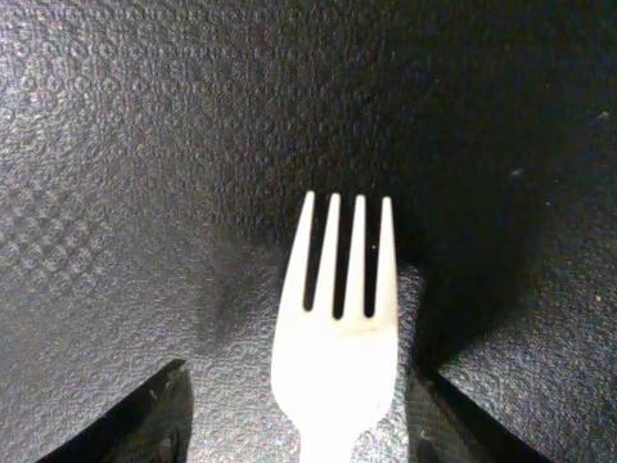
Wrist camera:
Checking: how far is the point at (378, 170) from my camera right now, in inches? About 3.2 in
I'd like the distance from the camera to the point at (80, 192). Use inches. About 3.5 in
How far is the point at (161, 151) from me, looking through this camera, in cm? About 8.5 cm
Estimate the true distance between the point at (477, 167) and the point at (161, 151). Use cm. About 6.3 cm
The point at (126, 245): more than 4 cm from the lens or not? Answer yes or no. Yes
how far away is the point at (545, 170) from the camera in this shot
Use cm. About 7.9 cm
